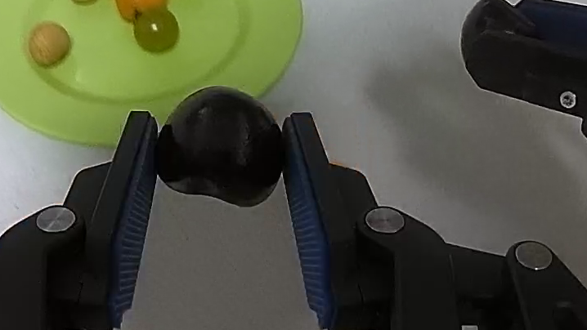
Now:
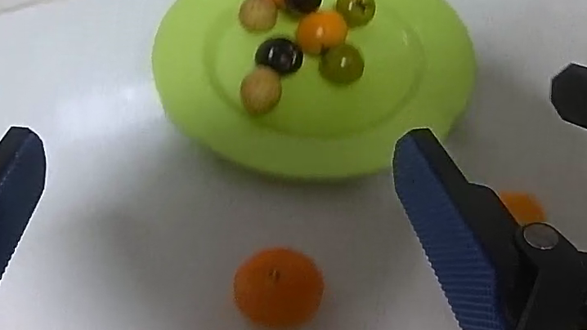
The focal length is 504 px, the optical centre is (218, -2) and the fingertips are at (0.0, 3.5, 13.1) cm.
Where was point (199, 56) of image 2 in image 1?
[20, 29]
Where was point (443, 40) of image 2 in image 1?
[273, 6]
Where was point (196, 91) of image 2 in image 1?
[12, 61]
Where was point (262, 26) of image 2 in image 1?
out of view
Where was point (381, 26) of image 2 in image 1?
out of view
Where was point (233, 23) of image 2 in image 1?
out of view
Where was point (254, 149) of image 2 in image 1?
[60, 118]
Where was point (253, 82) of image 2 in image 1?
[37, 33]
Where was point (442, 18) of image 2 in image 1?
out of view
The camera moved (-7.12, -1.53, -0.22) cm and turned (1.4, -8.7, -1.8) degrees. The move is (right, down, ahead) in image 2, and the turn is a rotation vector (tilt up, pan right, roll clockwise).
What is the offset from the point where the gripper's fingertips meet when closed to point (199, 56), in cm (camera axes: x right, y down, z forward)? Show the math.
Match in image 1: (20, 29)
Lens distortion: too large to triangulate
Depth: about 33.8 cm
Right of the camera = (x - centre x) * depth / focal length = (199 - 218) * 33.8 / 504 = -1.3 cm
Down from the camera = (y - centre y) * depth / focal length = (56 - (-2)) * 33.8 / 504 = 3.9 cm
From the fingertips = (right, down, depth) - fingertips = (-1.3, 3.9, 33.8) - (0.0, 3.5, 13.1) = (-1.3, 0.4, 20.7) cm
Would the fingertips close on that exact spot? no
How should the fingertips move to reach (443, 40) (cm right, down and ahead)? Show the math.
Match in image 1: (273, 6)
Lens distortion: too large to triangulate
Depth: about 32.6 cm
Right of the camera: about 15.7 cm
Down from the camera: about 2.9 cm
From the fingertips = (right, down, depth) - fingertips = (15.7, 2.9, 32.6) - (0.0, 3.5, 13.1) = (15.7, -0.6, 19.5) cm
Would the fingertips close on that exact spot? no
